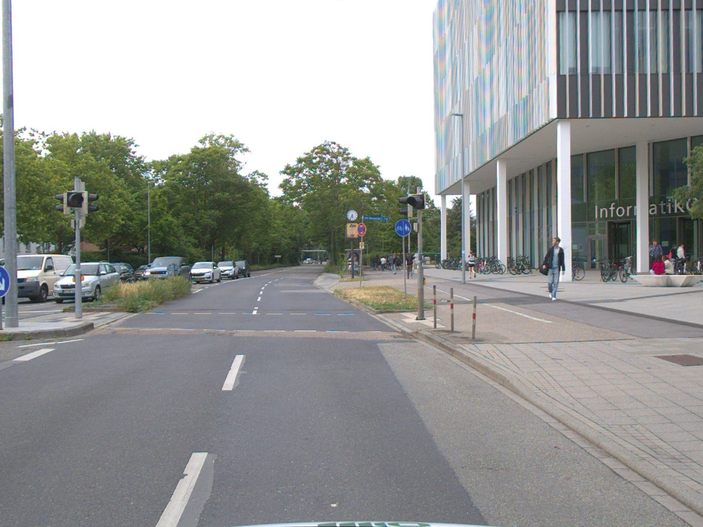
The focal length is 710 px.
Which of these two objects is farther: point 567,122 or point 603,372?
point 567,122

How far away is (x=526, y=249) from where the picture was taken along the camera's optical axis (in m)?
59.4

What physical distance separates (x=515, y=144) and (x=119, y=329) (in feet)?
113

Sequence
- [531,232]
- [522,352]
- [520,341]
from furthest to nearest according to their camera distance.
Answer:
[531,232], [520,341], [522,352]

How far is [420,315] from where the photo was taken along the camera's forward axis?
18.4m

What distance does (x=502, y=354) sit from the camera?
10835mm

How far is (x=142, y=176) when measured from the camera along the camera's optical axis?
7576 cm

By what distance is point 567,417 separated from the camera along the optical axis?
7.01 meters

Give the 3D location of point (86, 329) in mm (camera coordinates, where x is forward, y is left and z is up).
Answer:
(15068, 5673, -1350)

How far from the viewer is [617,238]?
48.2 meters

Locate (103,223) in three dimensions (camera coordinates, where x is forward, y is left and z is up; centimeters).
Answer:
(5773, 2035, 316)

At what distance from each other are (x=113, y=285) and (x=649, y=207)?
35126 millimetres

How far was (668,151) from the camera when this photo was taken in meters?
49.9

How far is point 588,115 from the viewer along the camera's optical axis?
120ft

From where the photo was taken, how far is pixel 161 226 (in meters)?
65.3

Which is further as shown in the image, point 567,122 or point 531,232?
point 531,232

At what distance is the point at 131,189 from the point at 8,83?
6101 cm

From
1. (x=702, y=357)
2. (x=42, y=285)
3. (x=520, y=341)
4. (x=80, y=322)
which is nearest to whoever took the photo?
(x=702, y=357)

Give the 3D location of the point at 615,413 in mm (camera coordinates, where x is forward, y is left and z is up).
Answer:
(7108, -2620, -1423)

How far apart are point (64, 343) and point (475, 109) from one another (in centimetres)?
4839

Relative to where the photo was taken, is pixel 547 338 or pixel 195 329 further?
pixel 195 329

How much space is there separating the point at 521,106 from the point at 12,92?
34008 mm

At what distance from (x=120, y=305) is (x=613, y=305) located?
1420 centimetres
